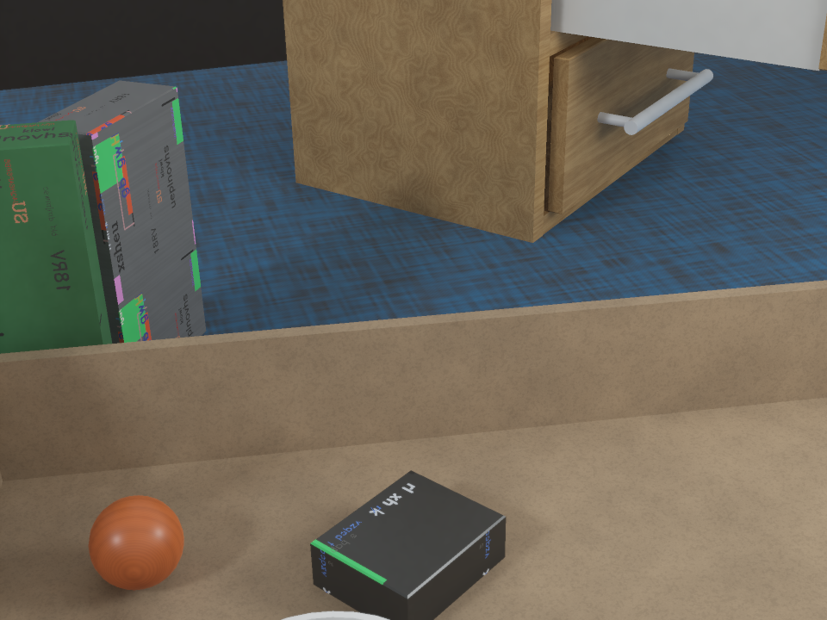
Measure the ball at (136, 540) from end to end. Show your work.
Actual span ≈ 4.2 cm
Endpoints: (136, 495), (136, 589)
Span in the image = 589 − 495 = 94 px
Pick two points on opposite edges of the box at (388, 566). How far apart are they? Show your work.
Actual span ≈ 7.6 cm
Endpoints: (346, 604), (467, 498)
Span in the image = √((467 − 346)² + (604 − 498)²) = 161 px
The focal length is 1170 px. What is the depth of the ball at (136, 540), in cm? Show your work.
Depth = focal length × actual span / span in the image = 1170 × 4.2 / 94 = 52.3 cm
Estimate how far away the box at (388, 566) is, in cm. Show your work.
Depth = focal length × actual span / span in the image = 1170 × 7.6 / 161 = 55.2 cm
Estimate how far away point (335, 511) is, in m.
0.588
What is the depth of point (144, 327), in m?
0.688
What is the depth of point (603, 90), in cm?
87.7
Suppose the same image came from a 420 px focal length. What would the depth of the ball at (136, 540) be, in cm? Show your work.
Depth = focal length × actual span / span in the image = 420 × 4.2 / 94 = 18.8 cm
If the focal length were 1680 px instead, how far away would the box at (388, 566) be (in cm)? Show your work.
Depth = focal length × actual span / span in the image = 1680 × 7.6 / 161 = 79.3 cm
